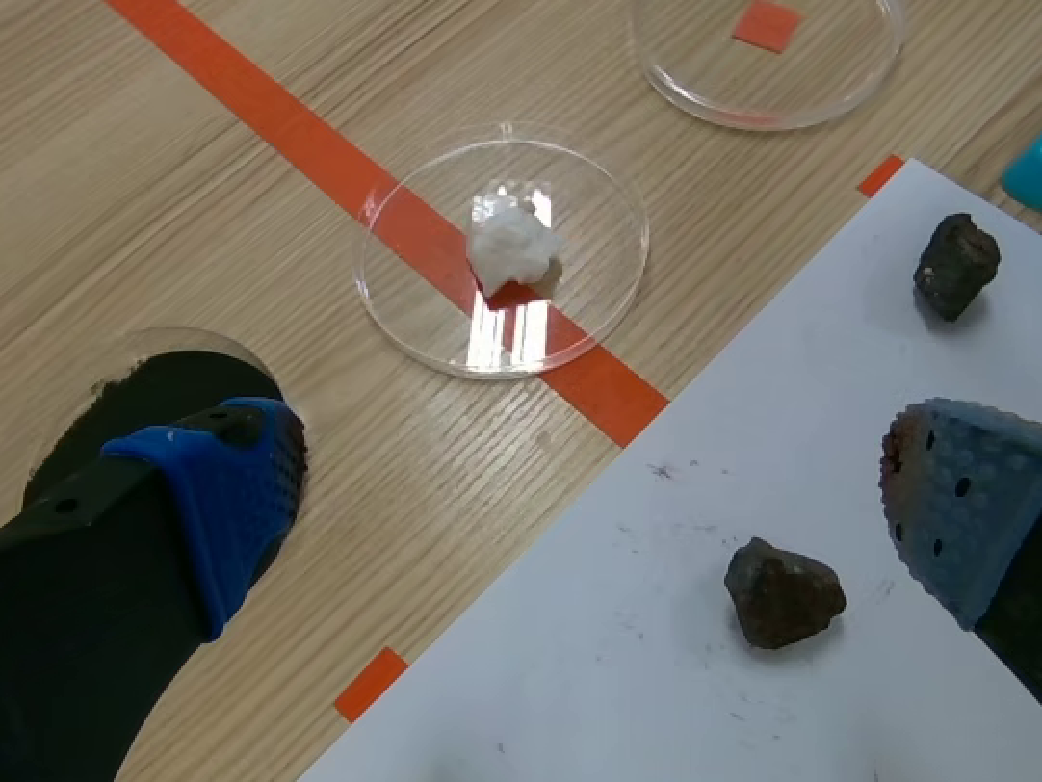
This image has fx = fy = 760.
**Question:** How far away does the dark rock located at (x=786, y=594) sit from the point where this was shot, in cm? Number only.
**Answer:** 17.2

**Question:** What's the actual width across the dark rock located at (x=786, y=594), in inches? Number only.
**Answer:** 0.9

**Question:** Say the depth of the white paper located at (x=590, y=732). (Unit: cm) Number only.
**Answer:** 18.2

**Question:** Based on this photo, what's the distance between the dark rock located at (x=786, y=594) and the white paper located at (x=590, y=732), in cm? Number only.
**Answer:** 5.7

